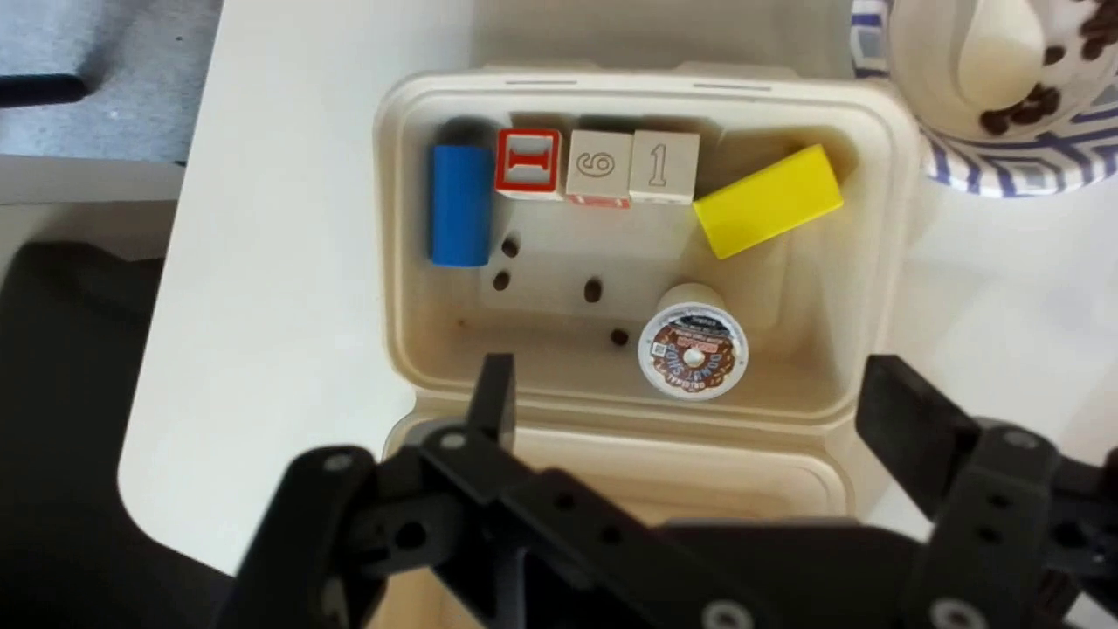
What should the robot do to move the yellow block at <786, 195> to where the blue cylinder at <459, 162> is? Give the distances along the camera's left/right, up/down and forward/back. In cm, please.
left: 15.3 centimetres, up: 2.1 centimetres and forward: 2.6 centimetres
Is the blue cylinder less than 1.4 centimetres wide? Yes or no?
no
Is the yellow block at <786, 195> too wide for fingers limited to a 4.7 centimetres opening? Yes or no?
no
